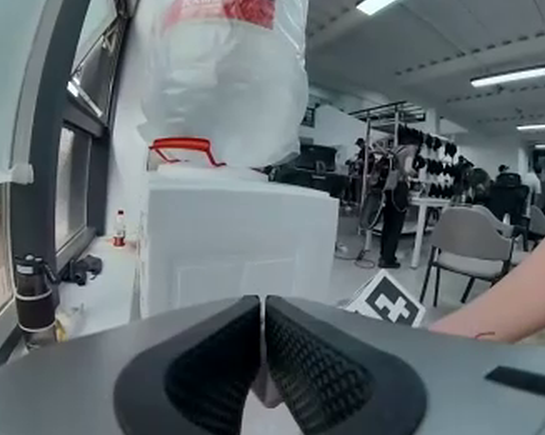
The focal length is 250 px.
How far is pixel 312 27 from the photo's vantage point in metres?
2.651

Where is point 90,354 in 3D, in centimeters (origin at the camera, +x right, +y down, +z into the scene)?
(-5.2, 4.3, 6.2)

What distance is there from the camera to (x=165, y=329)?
83 millimetres

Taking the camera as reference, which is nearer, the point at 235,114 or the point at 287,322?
the point at 287,322

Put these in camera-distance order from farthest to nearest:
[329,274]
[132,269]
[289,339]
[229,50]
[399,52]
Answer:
[399,52], [132,269], [329,274], [229,50], [289,339]

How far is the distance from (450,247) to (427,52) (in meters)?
3.156

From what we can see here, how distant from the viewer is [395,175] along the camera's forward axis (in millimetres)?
2426

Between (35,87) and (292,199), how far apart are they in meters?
0.773

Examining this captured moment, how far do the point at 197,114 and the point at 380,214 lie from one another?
265.1 centimetres

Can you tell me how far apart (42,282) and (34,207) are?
254mm

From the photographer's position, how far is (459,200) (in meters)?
4.075

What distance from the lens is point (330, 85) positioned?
4.172 m

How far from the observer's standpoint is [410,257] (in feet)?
9.891

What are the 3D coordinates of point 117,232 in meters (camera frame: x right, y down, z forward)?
(-0.827, 0.104, 1.232)

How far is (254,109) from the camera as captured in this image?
32.7 cm

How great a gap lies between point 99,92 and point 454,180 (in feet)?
17.386

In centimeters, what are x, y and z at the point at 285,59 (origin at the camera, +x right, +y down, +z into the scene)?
(2.2, -23.2, 32.5)

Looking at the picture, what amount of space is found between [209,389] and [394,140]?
3.953m

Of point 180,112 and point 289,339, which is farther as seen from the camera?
point 180,112

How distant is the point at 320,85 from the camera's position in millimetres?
4176

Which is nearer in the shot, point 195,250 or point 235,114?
point 195,250

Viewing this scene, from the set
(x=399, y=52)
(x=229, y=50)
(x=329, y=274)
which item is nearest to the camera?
(x=229, y=50)

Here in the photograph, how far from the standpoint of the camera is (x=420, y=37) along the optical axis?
2499 mm
